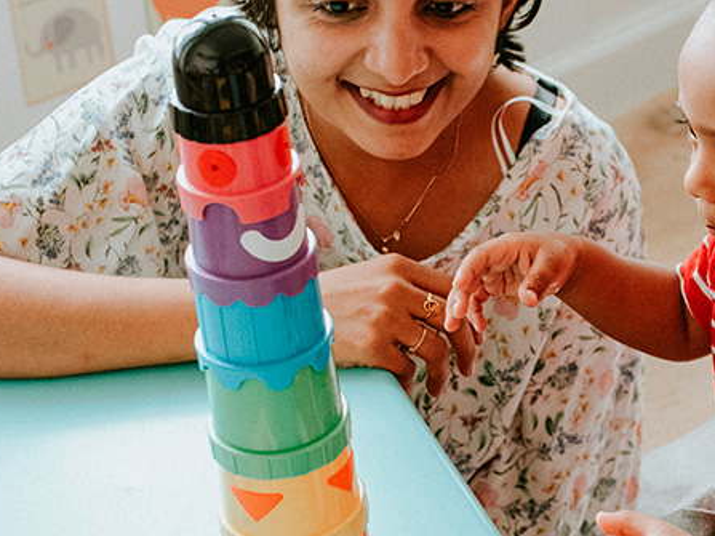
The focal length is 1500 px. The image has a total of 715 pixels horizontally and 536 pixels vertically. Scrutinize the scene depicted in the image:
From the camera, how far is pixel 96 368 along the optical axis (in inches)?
46.5

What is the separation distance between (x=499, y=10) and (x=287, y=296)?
1.98 feet

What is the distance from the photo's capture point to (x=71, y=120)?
4.41ft

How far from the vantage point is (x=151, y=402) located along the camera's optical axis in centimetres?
115

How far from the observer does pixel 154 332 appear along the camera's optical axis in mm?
1172

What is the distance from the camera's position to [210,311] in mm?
839

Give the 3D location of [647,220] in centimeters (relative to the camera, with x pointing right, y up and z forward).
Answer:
(54, 9, 278)

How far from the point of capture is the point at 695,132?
107 cm

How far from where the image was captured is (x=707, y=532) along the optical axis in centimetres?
130

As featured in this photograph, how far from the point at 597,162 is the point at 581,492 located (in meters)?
0.39

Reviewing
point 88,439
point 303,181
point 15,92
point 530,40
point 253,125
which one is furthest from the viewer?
point 530,40

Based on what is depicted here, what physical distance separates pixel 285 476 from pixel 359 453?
22cm

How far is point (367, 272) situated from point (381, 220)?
0.92 ft

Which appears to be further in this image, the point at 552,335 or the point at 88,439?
the point at 552,335

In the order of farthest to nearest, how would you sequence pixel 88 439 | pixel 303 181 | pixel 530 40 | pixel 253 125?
pixel 530 40 > pixel 303 181 > pixel 88 439 > pixel 253 125

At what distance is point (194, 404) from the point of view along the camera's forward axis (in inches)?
45.2

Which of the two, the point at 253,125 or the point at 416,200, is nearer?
the point at 253,125

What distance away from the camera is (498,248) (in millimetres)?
1132

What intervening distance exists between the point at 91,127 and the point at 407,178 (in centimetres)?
31

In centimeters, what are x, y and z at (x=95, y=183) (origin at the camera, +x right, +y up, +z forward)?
(-23, 7, 135)

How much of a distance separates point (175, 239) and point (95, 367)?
0.96 feet

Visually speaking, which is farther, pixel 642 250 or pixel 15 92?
pixel 15 92

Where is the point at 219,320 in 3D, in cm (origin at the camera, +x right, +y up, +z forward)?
(-8, -3, 84)
